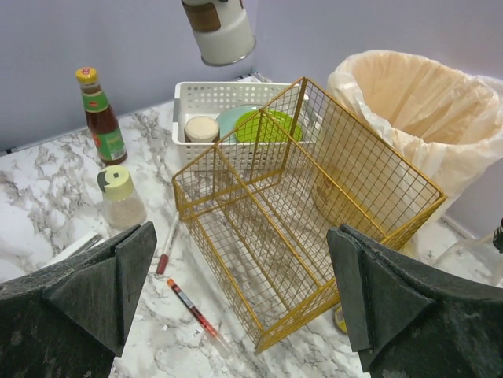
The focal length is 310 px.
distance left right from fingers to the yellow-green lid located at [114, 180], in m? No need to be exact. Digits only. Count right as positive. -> -0.20
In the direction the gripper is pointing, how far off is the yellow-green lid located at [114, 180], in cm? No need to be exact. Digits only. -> 23
